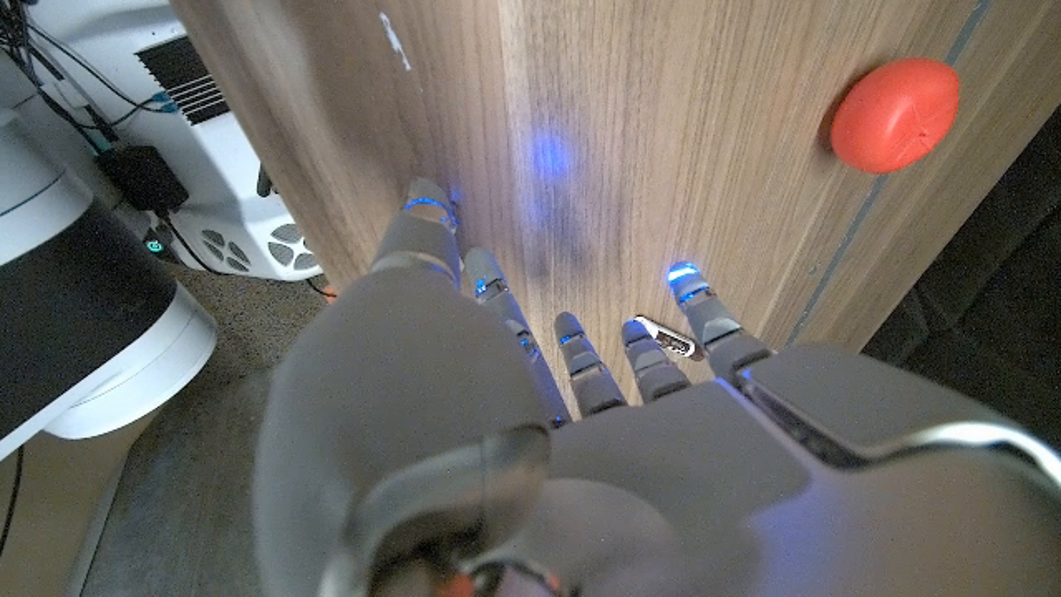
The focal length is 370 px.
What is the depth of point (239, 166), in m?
0.63
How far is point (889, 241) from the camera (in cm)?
43.8
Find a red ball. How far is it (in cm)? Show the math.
Location: (897, 113)
Opposite edges: (859, 78), (931, 149)
Size in pixels = sqrt((931 - 859)^2 + (149 - 78)^2) = 101 px
Physical size ≈ 6.4 cm
Distance = focal length * physical size / size in pixels = 370 * 6.4 / 101 = 23.4 cm
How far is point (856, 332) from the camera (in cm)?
60.2
